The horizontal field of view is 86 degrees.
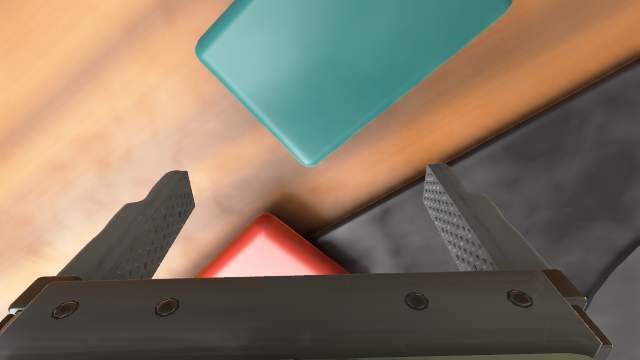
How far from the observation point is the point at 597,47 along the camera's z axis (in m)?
0.178

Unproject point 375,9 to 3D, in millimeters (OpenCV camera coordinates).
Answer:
(20, -61, 122)

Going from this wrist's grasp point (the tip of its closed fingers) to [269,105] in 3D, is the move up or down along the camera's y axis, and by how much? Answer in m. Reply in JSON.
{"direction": "up", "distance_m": 0.033}

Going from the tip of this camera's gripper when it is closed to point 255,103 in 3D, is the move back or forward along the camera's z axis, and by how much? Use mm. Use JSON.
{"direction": "back", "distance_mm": 26}

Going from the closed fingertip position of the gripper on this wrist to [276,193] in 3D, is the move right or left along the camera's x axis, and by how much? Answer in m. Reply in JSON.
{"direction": "left", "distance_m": 0.022}

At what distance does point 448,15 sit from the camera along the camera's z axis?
123 millimetres

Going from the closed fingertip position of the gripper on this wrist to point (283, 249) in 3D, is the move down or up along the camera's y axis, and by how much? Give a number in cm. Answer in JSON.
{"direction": "down", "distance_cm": 3.8}

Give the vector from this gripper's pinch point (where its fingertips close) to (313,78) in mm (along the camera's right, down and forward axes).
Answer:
(3, -42, -31)

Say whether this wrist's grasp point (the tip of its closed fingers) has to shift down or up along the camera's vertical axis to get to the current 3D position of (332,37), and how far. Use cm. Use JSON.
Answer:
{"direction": "up", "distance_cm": 5.5}

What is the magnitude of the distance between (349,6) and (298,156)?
0.062 m

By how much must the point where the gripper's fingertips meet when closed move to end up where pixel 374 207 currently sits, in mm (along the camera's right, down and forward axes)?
(40, 14, 48)

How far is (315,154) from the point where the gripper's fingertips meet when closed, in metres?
0.021

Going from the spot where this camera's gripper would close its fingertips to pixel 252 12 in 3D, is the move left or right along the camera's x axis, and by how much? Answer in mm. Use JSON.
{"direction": "left", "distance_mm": 18}

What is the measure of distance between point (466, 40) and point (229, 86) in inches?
3.62

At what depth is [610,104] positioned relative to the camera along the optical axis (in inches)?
7.17

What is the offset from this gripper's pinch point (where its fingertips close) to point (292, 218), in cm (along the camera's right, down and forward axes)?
(-1.2, 2.3, 6.3)

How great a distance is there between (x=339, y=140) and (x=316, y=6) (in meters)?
0.052

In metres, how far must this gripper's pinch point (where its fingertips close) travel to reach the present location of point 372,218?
0.068

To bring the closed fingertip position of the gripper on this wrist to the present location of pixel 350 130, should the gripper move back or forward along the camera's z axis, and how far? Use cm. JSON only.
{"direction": "back", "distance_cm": 2.0}

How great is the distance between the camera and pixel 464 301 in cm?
6.9
